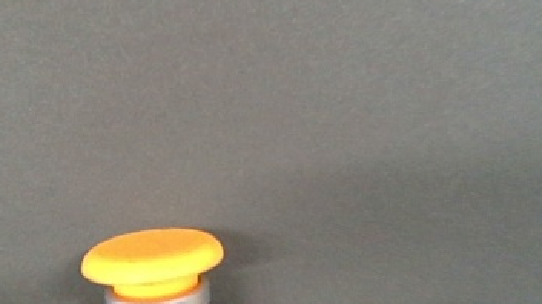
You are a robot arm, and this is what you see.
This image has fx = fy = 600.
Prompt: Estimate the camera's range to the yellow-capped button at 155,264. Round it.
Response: 0.16 meters.

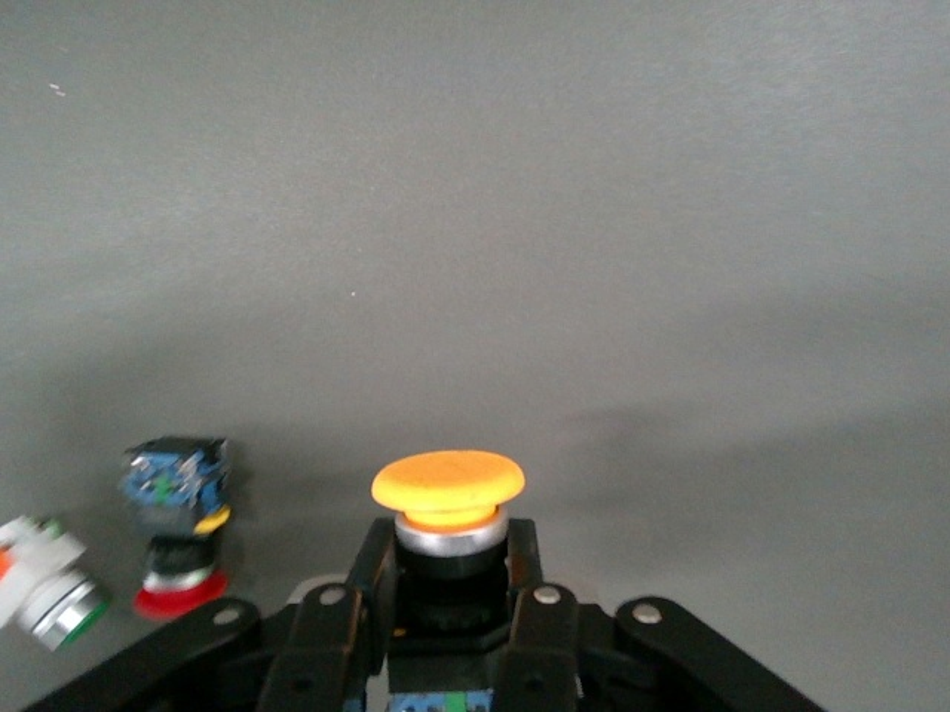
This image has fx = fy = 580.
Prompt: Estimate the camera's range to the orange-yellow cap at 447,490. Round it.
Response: 0.14 meters.

